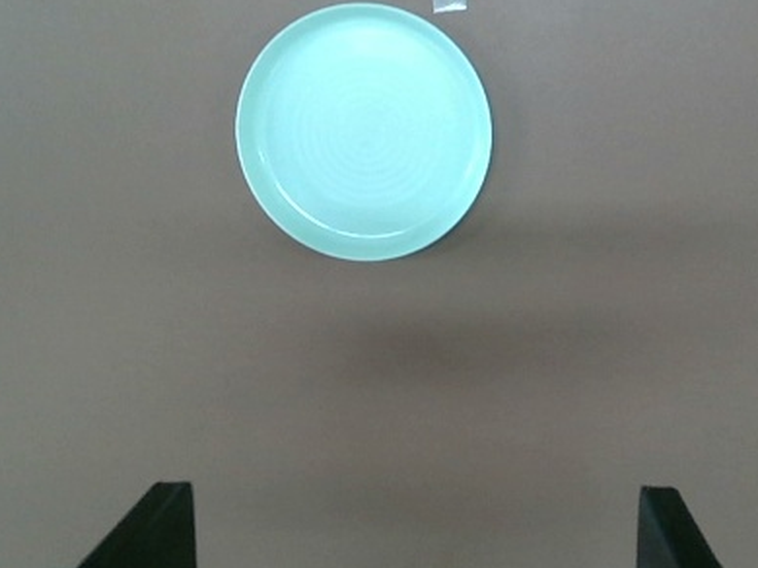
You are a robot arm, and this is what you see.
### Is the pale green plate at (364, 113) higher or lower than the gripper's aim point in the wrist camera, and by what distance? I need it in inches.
up: 4.1 in

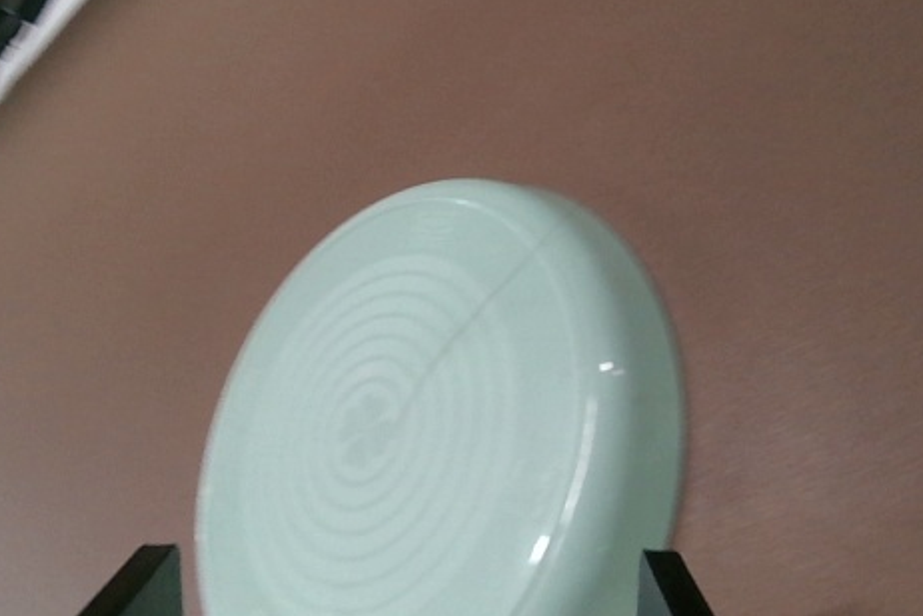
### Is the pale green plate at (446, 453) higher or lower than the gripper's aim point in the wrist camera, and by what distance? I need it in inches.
up: 0.5 in

